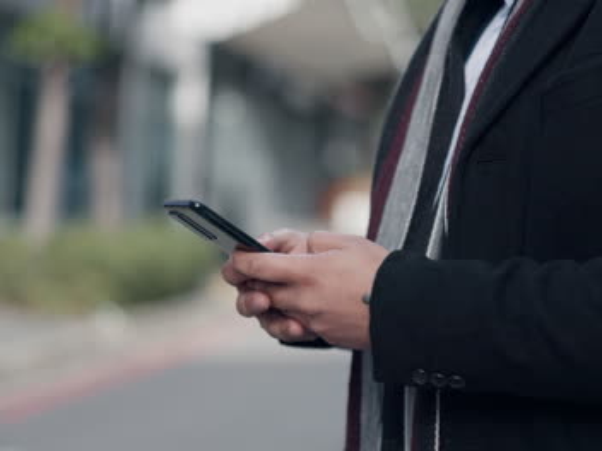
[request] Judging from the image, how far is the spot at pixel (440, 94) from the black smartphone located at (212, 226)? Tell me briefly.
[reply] I'd say 23.2 centimetres.
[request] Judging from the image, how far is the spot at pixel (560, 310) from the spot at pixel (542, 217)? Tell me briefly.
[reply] I'd say 8.8 centimetres.
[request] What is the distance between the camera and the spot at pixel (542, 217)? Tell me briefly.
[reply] It's 114.5 centimetres away.
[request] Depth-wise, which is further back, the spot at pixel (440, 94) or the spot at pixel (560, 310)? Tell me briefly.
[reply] The spot at pixel (440, 94) is further.
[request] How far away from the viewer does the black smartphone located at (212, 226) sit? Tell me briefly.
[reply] Roughly 118.6 centimetres.
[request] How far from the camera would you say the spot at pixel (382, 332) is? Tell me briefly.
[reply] Estimated at 112.8 centimetres.
